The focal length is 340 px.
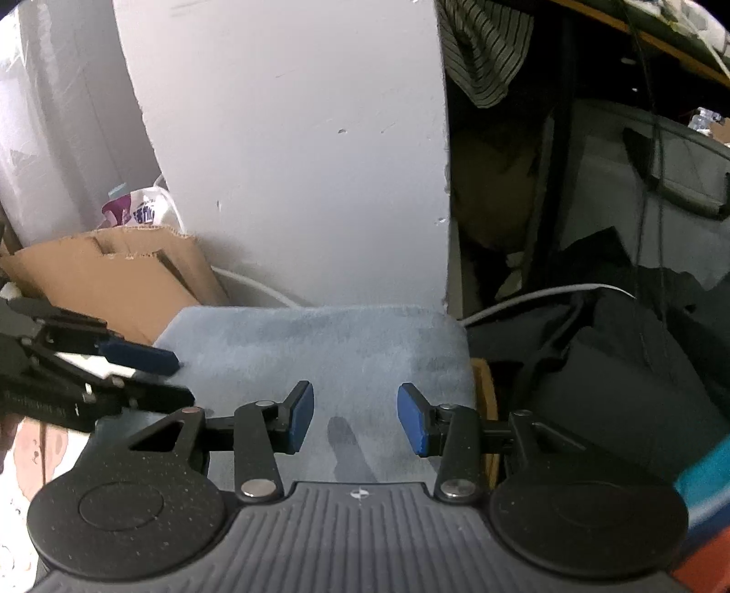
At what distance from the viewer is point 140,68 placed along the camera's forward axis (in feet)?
0.54

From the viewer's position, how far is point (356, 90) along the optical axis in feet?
0.57

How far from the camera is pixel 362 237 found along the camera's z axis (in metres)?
0.25

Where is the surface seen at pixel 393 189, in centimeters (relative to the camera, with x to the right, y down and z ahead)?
(1.7, -8.5, 21.9)

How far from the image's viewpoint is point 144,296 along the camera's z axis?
0.31 meters

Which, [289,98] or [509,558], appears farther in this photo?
[289,98]

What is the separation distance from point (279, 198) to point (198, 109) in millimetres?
97

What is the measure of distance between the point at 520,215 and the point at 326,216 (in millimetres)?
313

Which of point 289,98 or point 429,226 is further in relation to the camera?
point 429,226

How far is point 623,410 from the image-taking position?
0.17 metres

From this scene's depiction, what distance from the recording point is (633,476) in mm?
51

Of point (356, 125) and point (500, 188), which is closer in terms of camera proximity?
point (356, 125)

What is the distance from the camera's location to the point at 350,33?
0.15 metres

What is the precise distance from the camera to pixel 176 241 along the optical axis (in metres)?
0.26

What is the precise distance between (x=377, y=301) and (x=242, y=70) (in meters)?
0.21

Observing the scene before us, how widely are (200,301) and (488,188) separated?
1.276ft

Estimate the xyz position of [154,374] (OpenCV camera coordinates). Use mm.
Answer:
(-156, 44, 207)
